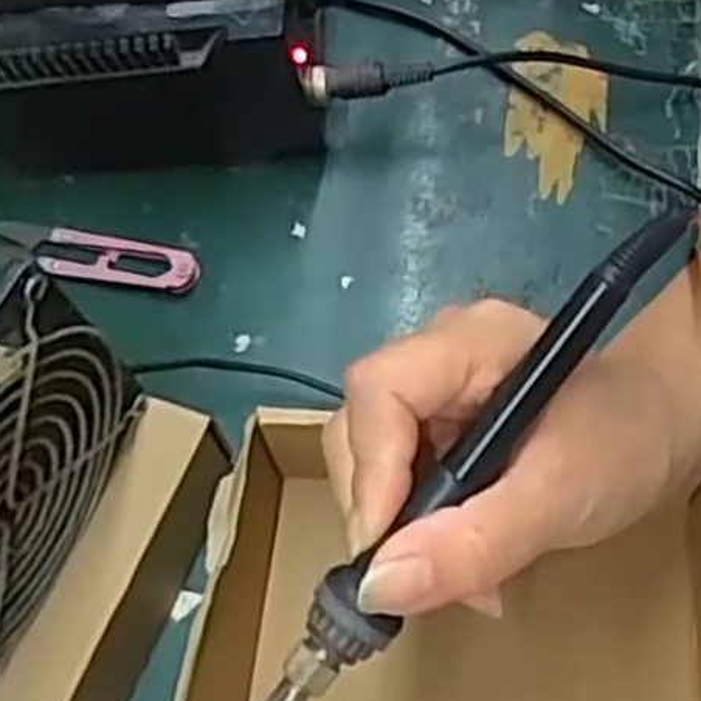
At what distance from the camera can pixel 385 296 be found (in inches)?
19.00

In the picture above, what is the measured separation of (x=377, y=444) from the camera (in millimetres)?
279

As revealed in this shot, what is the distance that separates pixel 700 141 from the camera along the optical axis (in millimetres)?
496

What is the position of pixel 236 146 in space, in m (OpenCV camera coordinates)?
(-0.054, -0.099, 0.515)

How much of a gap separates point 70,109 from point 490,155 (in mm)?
196

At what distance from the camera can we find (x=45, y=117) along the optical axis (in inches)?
19.71

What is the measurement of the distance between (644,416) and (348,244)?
8.50 inches

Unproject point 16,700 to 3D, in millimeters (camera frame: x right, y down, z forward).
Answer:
(-104, 109, 385)

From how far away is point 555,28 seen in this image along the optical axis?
53.1 centimetres

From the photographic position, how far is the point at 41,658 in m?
0.392

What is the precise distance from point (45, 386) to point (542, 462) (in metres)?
0.151

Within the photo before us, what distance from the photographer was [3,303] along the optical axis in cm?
30.6

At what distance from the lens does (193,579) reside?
44.3 centimetres

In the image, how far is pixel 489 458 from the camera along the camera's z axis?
283 millimetres

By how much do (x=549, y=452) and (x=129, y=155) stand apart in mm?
303

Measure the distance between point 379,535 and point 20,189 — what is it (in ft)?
1.030

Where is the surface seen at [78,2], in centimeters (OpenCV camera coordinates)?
(-11.3, -14.7, 45.0)

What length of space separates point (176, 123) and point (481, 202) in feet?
0.487
